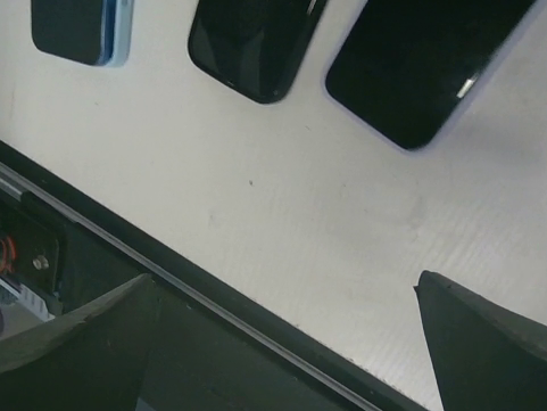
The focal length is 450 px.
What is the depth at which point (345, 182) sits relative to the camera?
0.268 m

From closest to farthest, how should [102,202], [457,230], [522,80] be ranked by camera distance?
[522,80] → [457,230] → [102,202]

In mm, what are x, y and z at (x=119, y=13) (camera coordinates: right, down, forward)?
(-103, -129, 308)

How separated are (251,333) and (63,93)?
0.800 feet

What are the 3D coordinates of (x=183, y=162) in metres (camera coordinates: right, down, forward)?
(-0.064, -0.031, 0.325)

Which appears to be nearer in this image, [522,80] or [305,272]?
[522,80]

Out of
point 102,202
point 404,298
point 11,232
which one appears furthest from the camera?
point 11,232

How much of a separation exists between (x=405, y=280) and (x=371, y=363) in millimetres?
68

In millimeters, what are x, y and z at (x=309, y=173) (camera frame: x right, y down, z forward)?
(23, -20, 278)

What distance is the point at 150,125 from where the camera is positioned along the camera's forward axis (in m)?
0.331

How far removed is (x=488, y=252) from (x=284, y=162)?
132mm

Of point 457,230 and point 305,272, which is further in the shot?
point 305,272

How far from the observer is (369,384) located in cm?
29.7

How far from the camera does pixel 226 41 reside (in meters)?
0.274

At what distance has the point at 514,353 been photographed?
0.082 m

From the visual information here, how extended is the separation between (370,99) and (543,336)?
0.573 feet

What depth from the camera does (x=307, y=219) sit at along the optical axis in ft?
0.943

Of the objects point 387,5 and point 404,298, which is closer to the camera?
point 387,5

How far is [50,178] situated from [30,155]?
0.094 feet

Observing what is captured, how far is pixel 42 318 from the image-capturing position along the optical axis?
45.7 centimetres

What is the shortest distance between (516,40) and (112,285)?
13.77 inches

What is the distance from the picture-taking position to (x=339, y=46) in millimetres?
250

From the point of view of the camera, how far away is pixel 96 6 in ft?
1.005
